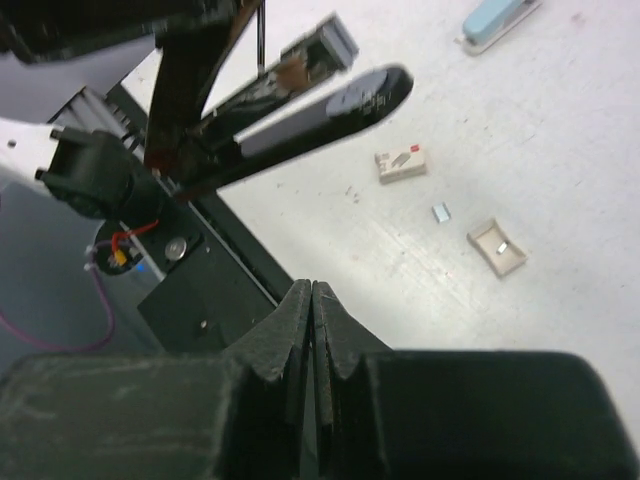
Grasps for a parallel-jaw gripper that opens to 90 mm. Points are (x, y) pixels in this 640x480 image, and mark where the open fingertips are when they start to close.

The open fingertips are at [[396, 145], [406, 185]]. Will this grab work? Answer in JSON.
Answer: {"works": true}

